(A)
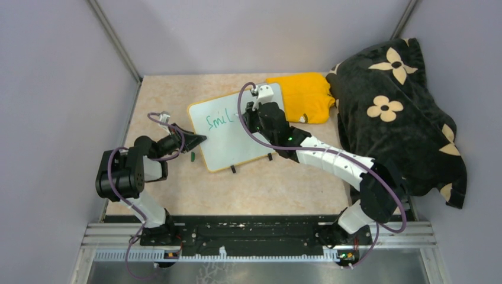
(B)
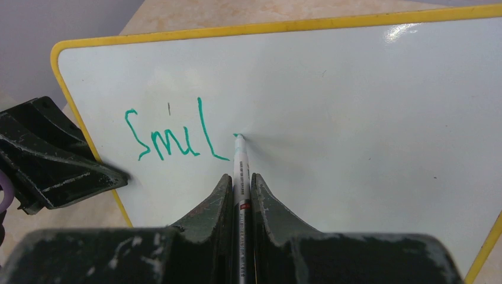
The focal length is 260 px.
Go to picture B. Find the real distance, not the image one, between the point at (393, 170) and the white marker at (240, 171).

They're about 11.9 centimeters apart.

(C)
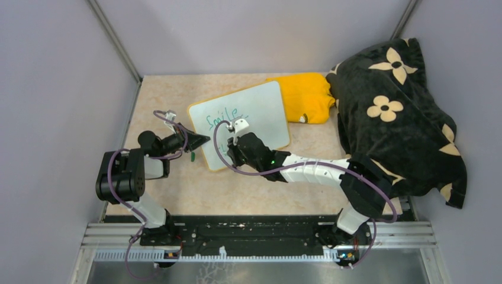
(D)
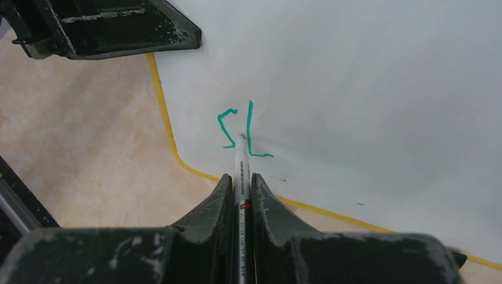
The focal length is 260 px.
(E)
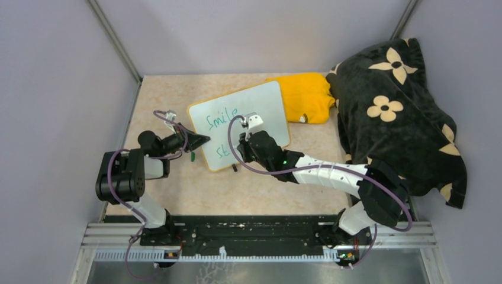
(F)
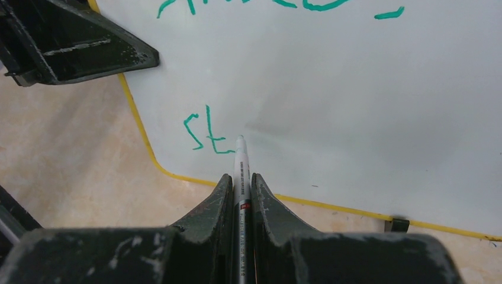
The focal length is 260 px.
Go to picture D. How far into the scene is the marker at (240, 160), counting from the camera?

Its depth is about 16.7 centimeters.

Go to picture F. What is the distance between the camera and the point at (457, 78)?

Depth: 14.7 centimeters.

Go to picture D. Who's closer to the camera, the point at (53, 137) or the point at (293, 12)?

That would be the point at (293, 12).

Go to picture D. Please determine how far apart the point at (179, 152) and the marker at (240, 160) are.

Estimated: 9.9 centimeters.

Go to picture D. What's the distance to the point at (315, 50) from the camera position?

Somewhere near 14.1 centimeters.

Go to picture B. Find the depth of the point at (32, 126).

It's 24.9 centimeters away.

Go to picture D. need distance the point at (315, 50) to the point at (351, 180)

Best guess: 10.3 centimeters.

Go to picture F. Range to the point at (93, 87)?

Its depth is about 38.5 centimeters.

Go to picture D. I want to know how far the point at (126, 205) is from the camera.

Close to 29.7 centimeters.

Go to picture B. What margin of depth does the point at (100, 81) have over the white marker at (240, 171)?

The point at (100, 81) sits 6.8 centimeters further back.

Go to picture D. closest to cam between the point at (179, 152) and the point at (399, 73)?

the point at (399, 73)

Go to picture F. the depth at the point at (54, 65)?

Looks like 19.0 centimeters.

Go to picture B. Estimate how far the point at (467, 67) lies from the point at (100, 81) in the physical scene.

About 25.4 centimeters.

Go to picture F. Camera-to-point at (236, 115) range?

Roughly 21.0 centimeters.

